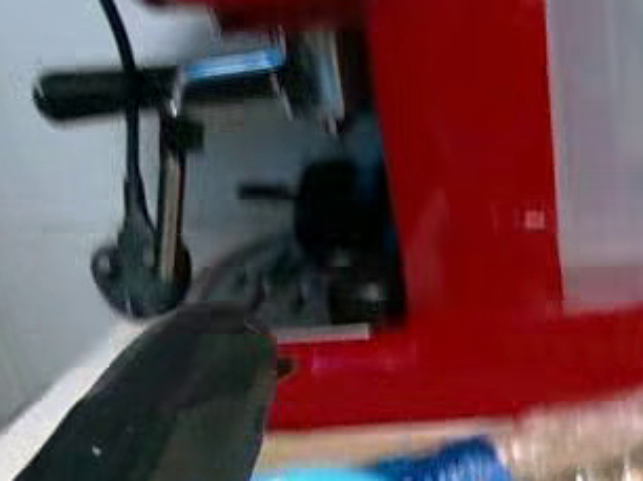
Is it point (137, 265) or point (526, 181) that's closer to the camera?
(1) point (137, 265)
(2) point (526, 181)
(2) point (526, 181)
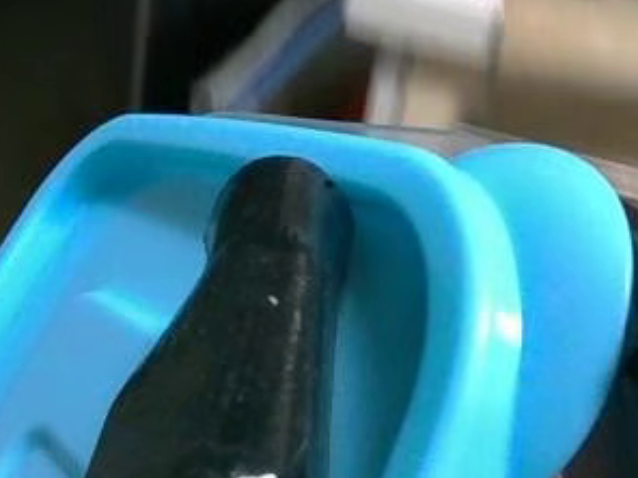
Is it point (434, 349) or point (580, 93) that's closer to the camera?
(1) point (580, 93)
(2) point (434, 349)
(2) point (434, 349)
